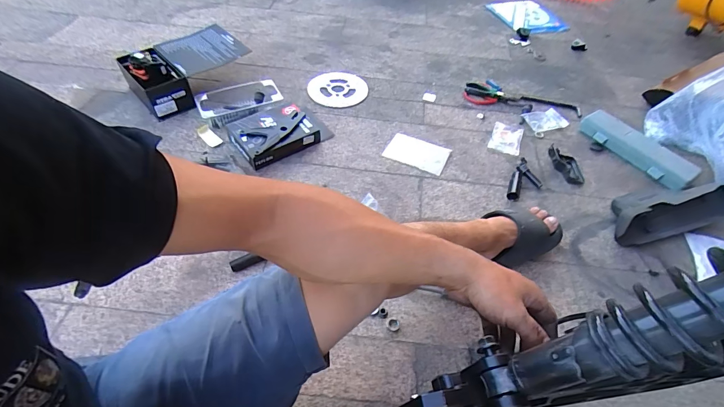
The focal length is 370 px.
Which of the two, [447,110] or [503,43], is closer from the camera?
[447,110]

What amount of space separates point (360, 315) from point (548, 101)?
971 mm

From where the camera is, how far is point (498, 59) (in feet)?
3.969

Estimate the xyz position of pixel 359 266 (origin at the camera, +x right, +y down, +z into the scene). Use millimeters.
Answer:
(-2, 60, 345)

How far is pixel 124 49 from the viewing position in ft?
3.669

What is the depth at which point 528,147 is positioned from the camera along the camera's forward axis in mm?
934

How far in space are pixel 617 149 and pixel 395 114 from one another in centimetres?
57.7

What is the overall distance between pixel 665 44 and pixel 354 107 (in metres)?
1.237

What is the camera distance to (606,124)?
95.4 cm

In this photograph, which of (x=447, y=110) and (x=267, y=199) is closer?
(x=267, y=199)

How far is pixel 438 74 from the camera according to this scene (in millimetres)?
1129

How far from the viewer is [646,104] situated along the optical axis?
107.2cm

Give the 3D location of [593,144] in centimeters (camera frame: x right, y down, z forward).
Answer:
(60.9, -15.5, 94.8)

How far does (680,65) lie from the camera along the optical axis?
124.8 centimetres

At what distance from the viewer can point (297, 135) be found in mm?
875

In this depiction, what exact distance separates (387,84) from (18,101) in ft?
3.176

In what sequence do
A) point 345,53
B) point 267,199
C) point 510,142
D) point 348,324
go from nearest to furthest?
1. point 267,199
2. point 348,324
3. point 510,142
4. point 345,53

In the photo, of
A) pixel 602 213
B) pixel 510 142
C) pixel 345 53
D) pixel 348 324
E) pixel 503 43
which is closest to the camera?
pixel 348 324

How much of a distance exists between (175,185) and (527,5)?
5.370 feet

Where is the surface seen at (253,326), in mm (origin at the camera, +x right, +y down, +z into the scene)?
(-109, 124, 369)

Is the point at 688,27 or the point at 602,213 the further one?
the point at 688,27

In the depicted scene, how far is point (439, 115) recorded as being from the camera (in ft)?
3.315

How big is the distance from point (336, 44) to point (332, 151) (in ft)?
1.614
